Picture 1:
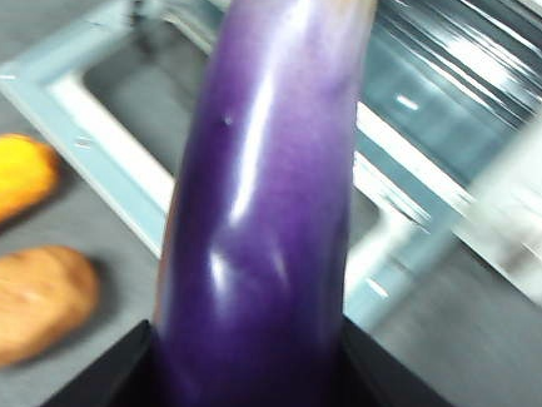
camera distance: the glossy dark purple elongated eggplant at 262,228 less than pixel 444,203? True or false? true
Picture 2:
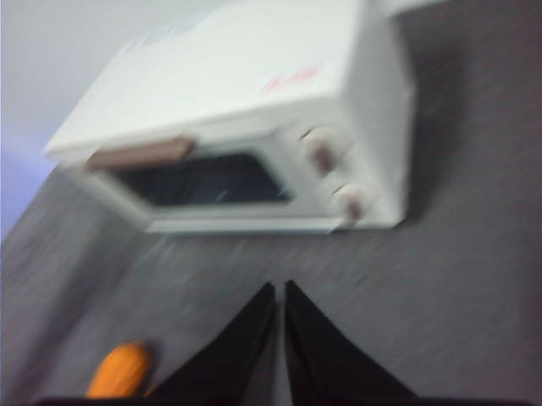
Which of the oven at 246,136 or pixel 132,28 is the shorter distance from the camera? Of the oven at 246,136 and pixel 132,28, the lower depth value goes to the oven at 246,136.
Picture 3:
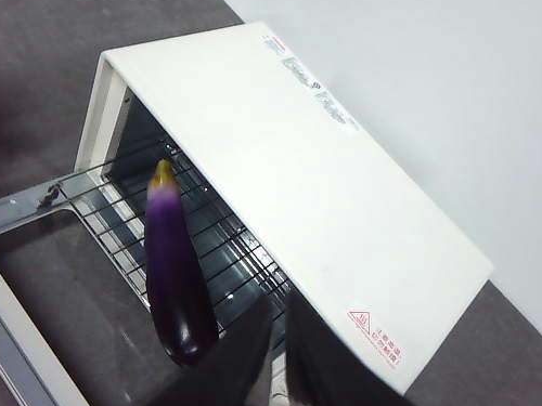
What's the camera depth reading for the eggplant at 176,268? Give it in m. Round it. From where the picture was taken, the eggplant at 176,268 is about 0.41 meters away.
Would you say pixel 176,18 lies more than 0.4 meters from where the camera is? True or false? true
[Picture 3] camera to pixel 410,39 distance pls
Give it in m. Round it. The depth at pixel 410,39 is 0.71 meters.
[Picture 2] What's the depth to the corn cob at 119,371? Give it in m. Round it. The corn cob at 119,371 has a depth from the camera of 0.42 meters.
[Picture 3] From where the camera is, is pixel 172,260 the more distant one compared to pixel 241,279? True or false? false
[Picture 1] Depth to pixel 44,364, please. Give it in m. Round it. From the look of it, pixel 44,364 is 0.34 meters from the camera.
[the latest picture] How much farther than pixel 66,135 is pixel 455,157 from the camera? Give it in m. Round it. How much farther pixel 455,157 is than pixel 66,135 from the camera: 0.14 meters.
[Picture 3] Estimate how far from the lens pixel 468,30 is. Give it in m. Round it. Relative to the camera, pixel 468,30 sits at a depth of 0.66 meters.
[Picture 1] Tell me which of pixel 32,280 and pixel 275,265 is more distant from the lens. Between pixel 32,280 and pixel 275,265, the one lying at greater depth is pixel 32,280.
